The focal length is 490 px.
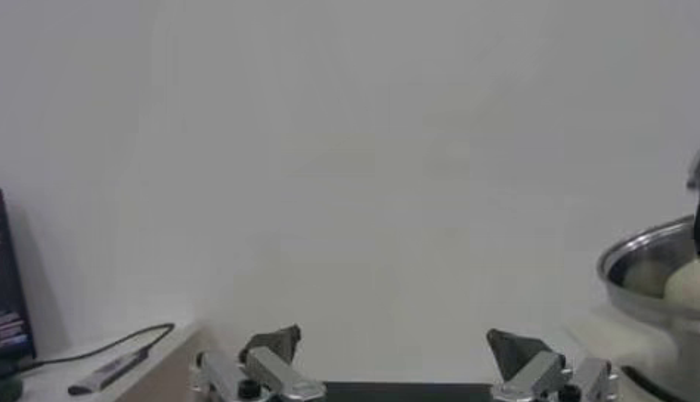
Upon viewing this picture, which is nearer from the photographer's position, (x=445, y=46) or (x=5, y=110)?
(x=445, y=46)

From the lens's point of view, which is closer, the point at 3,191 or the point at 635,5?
the point at 635,5

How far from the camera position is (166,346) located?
622mm

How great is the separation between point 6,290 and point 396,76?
64.4cm

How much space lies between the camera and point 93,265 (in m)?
0.745

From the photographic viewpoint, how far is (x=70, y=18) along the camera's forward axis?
0.728m

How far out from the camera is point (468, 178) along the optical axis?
2.201ft

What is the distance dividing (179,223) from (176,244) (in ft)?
0.102

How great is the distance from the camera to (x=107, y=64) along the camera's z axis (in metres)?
0.725

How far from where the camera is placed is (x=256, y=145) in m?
0.705

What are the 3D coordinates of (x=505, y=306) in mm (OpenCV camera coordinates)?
(222, 150, 675)

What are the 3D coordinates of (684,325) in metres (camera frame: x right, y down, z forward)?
(0.201, 0.075, 0.277)

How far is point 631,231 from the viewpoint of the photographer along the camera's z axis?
64.9 centimetres

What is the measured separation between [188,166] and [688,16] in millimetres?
714

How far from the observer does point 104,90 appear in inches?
28.67

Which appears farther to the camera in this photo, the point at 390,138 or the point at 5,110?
the point at 5,110

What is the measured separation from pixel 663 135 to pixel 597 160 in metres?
0.093

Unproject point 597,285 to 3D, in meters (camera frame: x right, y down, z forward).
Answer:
(0.348, 0.119, 0.659)

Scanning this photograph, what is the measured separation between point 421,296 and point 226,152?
347 mm

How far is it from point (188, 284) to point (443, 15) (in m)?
0.529

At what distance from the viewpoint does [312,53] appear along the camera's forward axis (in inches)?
27.05
